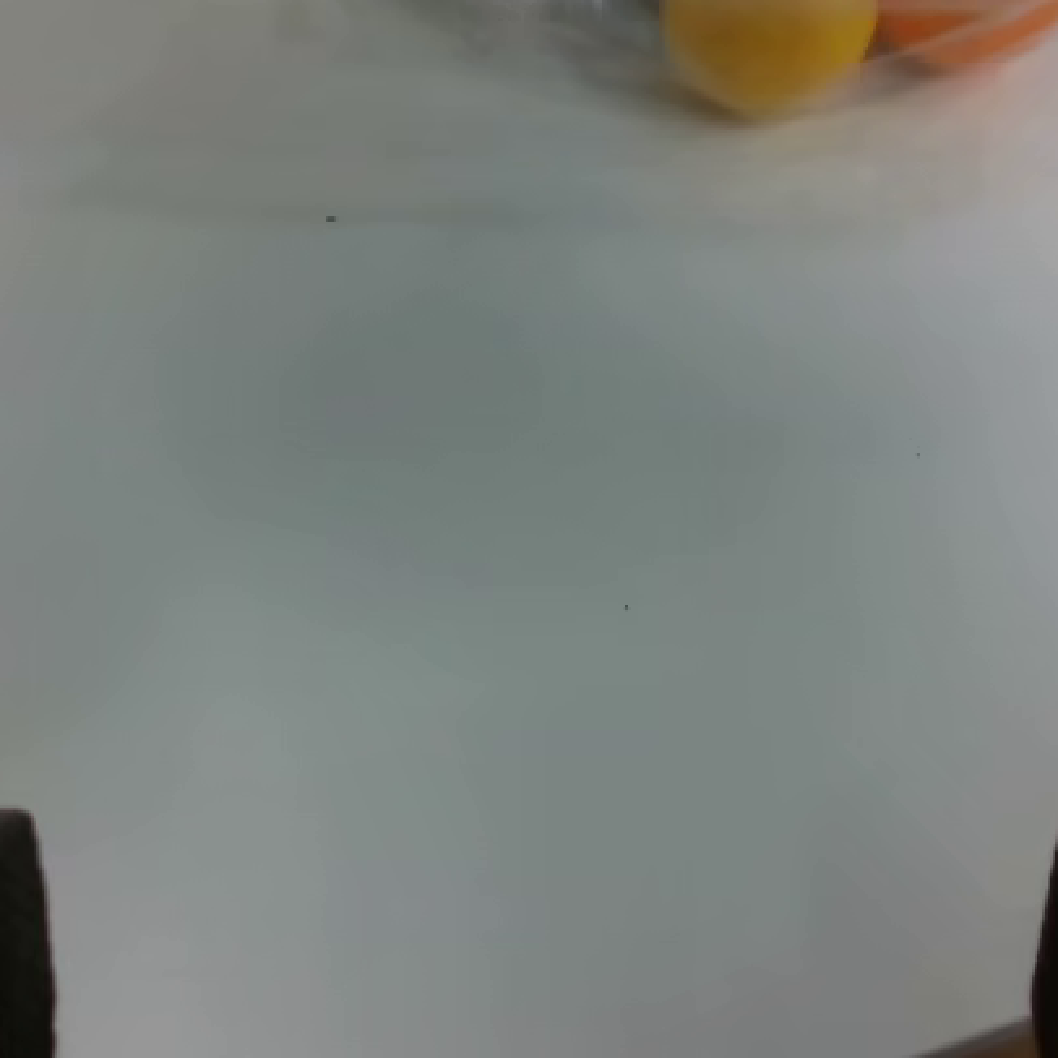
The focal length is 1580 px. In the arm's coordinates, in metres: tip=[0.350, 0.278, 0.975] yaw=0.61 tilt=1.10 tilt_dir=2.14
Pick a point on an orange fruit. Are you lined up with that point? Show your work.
Orange fruit: pixel (947, 14)
Spot straight below the gripper: below the image
Gap right in the image: about 0.145 m
Gap up in the image: about 0.373 m
Image right, in the arm's axes = (cos(yaw), sin(yaw)) = (cos(0.61), sin(0.61)) = (0.820, 0.573)
Image up, in the arm's axes = (-sin(yaw), cos(yaw)) = (-0.573, 0.820)
Move = gap right * image right + gap up * image up = 0.145 * (0.820, 0.573) + 0.373 * (-0.573, 0.820) = (-0.095, 0.389) m
Goal = tip + move = (0.350, 0.278) + (-0.095, 0.389) = (0.255, 0.667) m
Length of the move = sqrt((-0.095)^2 + 0.389^2) = 0.400 m
Lined up (within 0.02 m)? 0.400 >= 0.02, so no
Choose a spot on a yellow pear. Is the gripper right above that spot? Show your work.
Yellow pear: pixel (767, 14)
Spot straight below the gripper: below the image
Gap right in the image: about 0.085 m
Gap up in the image: about 0.350 m
Image right, in the arm's axes = (cos(yaw), sin(yaw)) = (cos(0.61), sin(0.61)) = (0.820, 0.573)
Image up, in the arm's axes = (-sin(yaw), cos(yaw)) = (-0.573, 0.820)
Move = gap right * image right + gap up * image up = 0.085 * (0.820, 0.573) + 0.350 * (-0.573, 0.820) = (-0.131, 0.336) m
Goal = tip + move = (0.350, 0.278) + (-0.131, 0.336) = (0.219, 0.614) m
Length of the move = sqrt((-0.131)^2 + 0.336^2) = 0.361 m
Lined up (within 0.02 m)? 0.361 >= 0.02, so no
